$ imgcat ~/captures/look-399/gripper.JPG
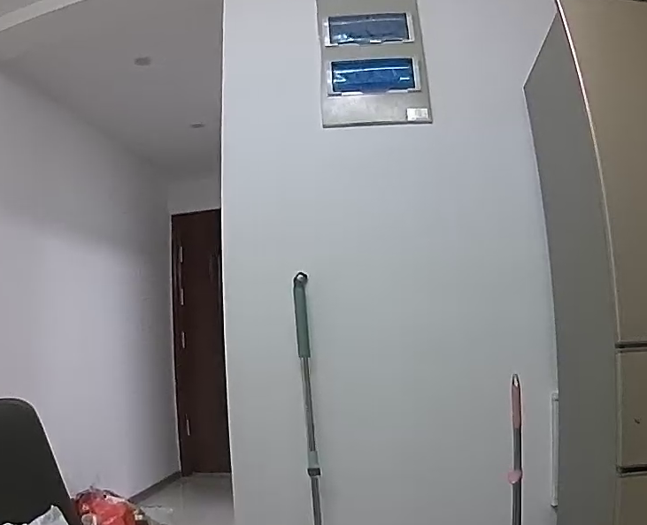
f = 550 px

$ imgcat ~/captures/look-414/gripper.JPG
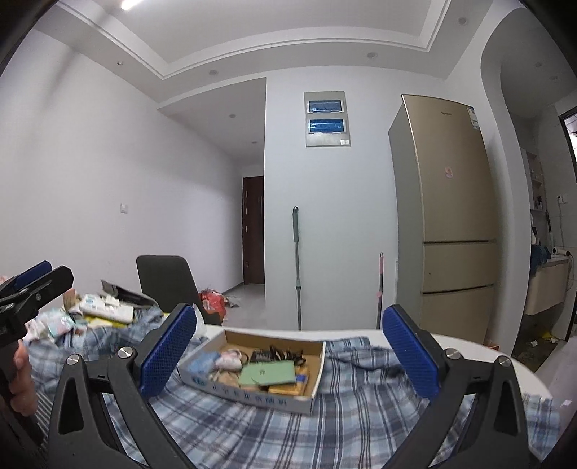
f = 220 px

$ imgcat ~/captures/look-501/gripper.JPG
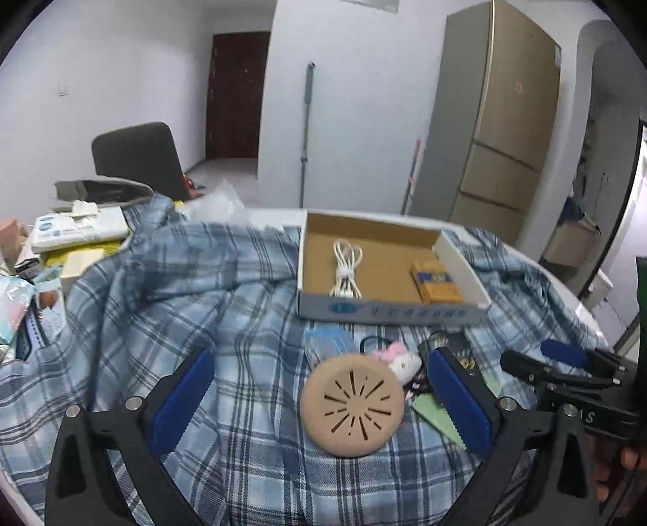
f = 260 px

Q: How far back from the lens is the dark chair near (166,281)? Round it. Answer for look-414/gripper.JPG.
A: ~102cm
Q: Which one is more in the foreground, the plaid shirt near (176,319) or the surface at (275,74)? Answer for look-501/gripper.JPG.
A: the plaid shirt near (176,319)
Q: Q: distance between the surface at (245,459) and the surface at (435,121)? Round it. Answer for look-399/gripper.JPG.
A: ~114cm
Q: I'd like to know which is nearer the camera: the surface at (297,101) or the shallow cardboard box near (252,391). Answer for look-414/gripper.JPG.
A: the shallow cardboard box near (252,391)
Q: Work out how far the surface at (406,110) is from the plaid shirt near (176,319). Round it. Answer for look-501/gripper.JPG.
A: ~148cm
